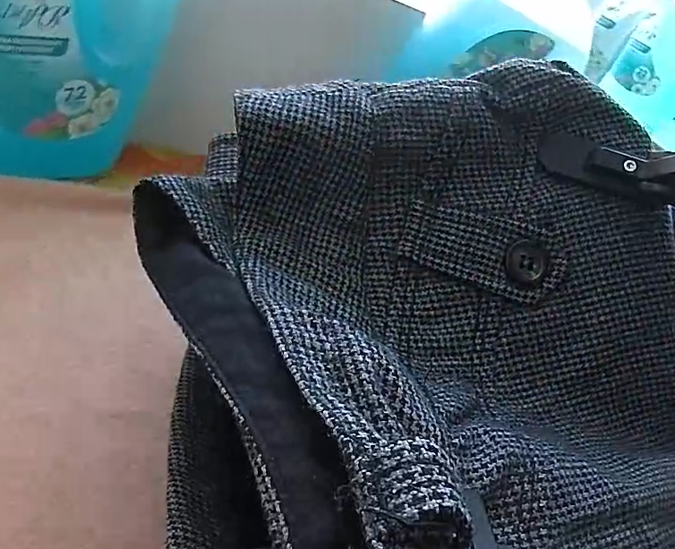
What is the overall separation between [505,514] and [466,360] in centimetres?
5.5

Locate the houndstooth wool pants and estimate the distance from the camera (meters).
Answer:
[468,341], 0.176 meters

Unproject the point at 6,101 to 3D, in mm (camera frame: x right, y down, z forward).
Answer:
(-224, -125, 314)

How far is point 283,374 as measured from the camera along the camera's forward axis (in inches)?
4.79

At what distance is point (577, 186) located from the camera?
0.20m

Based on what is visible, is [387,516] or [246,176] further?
[246,176]

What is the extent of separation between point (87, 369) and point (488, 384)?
7.28 inches

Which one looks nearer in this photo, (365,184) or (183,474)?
(183,474)

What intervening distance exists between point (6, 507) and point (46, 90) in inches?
10.59

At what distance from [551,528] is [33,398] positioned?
0.22 m

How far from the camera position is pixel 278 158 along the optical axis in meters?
0.17

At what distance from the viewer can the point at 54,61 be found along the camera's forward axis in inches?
12.26

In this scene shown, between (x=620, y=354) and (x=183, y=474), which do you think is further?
(x=620, y=354)

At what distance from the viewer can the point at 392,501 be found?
3.63 inches

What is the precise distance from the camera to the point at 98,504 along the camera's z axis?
0.629 ft

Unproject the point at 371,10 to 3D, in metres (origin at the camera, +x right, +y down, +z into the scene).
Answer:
(0.023, -0.220, 0.418)

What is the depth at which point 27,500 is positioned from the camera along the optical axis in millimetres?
179

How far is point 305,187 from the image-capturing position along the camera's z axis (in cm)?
17.7
